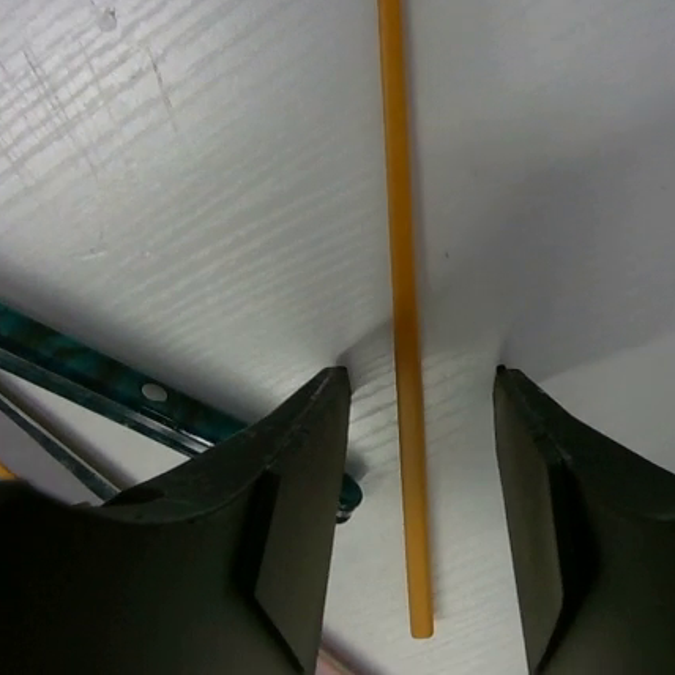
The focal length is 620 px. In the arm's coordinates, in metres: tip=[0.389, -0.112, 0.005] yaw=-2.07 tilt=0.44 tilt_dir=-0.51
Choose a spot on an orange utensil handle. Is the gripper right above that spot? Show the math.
Orange utensil handle: pixel (399, 281)
Spot straight below the gripper: (418, 380)
Offset right in the image ~ -0.004 m
Offset up in the image ~ 0.025 m
Image right, in the arm's axes = (cos(yaw), sin(yaw)) = (cos(-2.07), sin(-2.07)) = (-0.479, -0.878)
Image up, in the arm's axes = (-sin(yaw), cos(yaw)) = (0.878, -0.479)
Move = offset right * image right + offset up * image up = -0.004 * (-0.479, -0.878) + 0.025 * (0.878, -0.479) = (0.024, -0.008) m
New position = tip + move = (0.389, -0.112) + (0.024, -0.008) = (0.413, -0.120) m
Distance to move = sqrt(0.024**2 + (-0.008)**2) = 0.025 m
Lined up (within 0.02 m)? 0.025 >= 0.02, so no
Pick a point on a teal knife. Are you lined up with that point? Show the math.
Teal knife: pixel (62, 368)
Spot straight below the gripper: (418, 380)
Offset right in the image ~ -0.078 m
Offset up in the image ~ 0.010 m
Image right, in the arm's axes = (cos(yaw), sin(yaw)) = (cos(-2.07), sin(-2.07)) = (-0.479, -0.878)
Image up, in the arm's axes = (-sin(yaw), cos(yaw)) = (0.878, -0.479)
Move = offset right * image right + offset up * image up = -0.078 * (-0.479, -0.878) + 0.010 * (0.878, -0.479) = (0.046, 0.064) m
New position = tip + move = (0.389, -0.112) + (0.046, 0.064) = (0.435, -0.048) m
Distance to move = sqrt(0.046**2 + 0.064**2) = 0.079 m
Lined up (within 0.02 m)? 0.079 >= 0.02, so no
